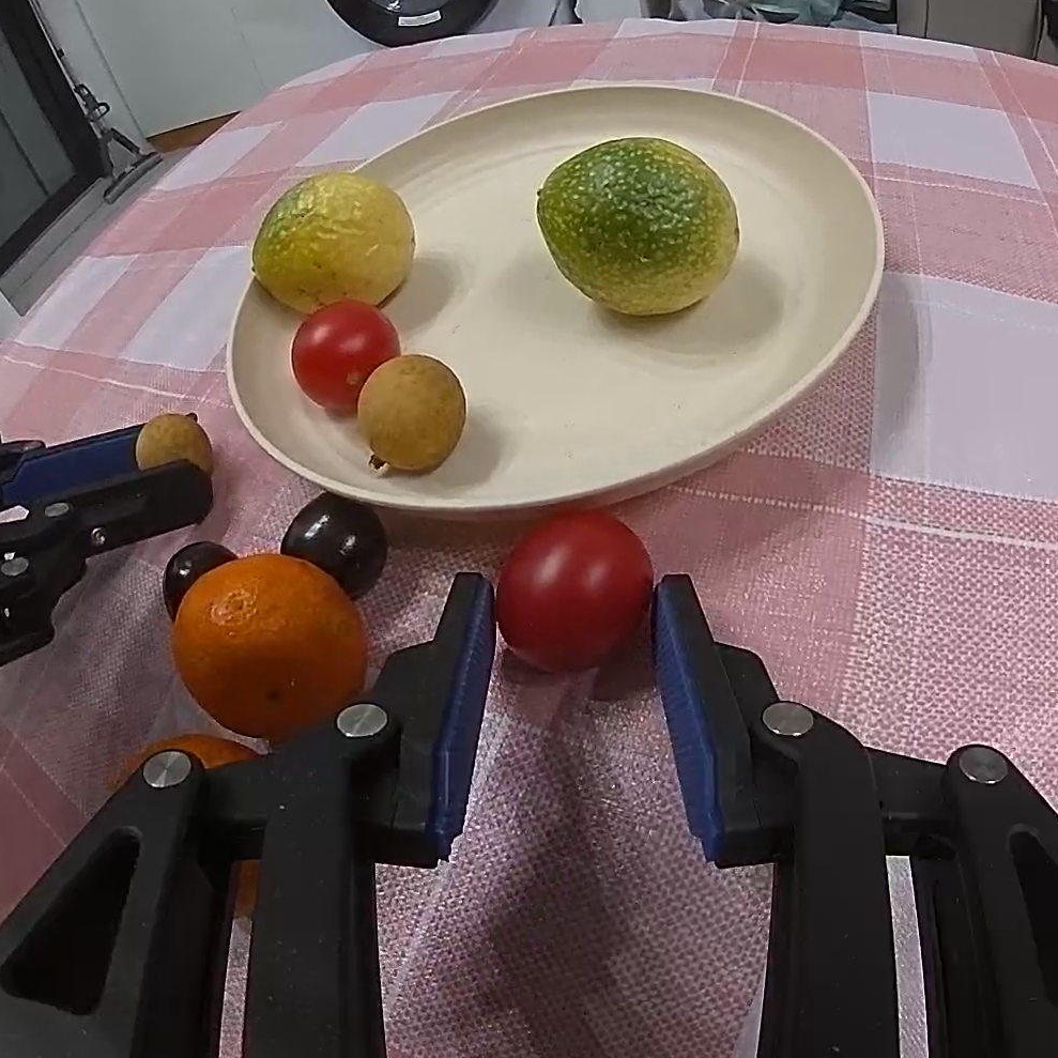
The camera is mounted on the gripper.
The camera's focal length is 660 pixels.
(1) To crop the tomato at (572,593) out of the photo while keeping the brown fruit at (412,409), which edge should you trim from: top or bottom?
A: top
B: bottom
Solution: B
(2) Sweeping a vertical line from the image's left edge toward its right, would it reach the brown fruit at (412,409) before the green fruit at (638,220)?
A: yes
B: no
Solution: A
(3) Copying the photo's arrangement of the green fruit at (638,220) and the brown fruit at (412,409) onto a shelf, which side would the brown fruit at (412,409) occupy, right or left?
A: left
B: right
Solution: A
